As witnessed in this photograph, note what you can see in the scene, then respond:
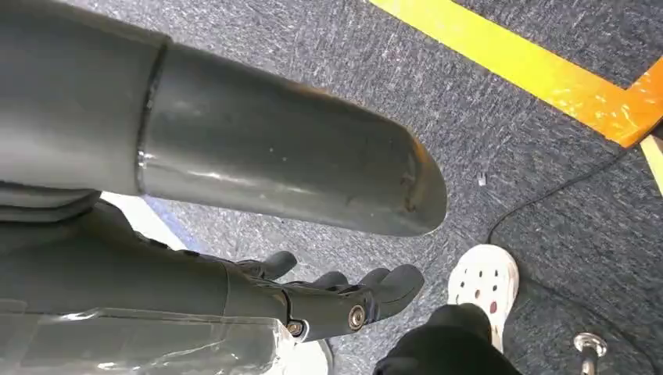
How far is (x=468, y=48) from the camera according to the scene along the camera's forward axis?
1.789 feet

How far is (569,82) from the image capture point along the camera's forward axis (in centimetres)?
48.7

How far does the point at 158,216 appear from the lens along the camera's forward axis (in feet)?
4.830

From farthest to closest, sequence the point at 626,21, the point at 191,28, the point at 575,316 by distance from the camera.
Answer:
the point at 191,28
the point at 575,316
the point at 626,21

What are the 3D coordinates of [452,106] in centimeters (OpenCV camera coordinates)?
(21.2, -14.7, 59.4)

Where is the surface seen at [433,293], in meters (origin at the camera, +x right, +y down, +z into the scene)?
(0.231, 0.236, 0.768)

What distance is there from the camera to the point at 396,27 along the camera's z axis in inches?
23.63

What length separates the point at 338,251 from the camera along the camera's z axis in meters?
0.900

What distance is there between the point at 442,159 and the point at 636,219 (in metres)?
0.301

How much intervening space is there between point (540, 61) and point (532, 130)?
0.344ft

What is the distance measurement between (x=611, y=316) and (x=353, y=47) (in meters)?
0.664

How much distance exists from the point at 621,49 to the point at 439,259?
46.5 cm

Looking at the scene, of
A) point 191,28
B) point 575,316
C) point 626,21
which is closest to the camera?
point 626,21

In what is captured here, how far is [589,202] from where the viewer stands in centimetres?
52.5

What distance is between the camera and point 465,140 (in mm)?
602

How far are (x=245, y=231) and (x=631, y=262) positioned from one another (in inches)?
37.69

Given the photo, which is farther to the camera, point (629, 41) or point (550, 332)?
point (550, 332)

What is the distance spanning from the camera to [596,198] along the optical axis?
20.40 inches

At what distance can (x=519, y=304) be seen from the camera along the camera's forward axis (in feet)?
2.150

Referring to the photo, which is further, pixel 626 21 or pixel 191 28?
pixel 191 28

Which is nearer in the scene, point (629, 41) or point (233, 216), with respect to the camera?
point (629, 41)

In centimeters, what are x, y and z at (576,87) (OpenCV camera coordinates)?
(35.4, -14.8, 48.5)

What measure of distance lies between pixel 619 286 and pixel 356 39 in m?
0.624
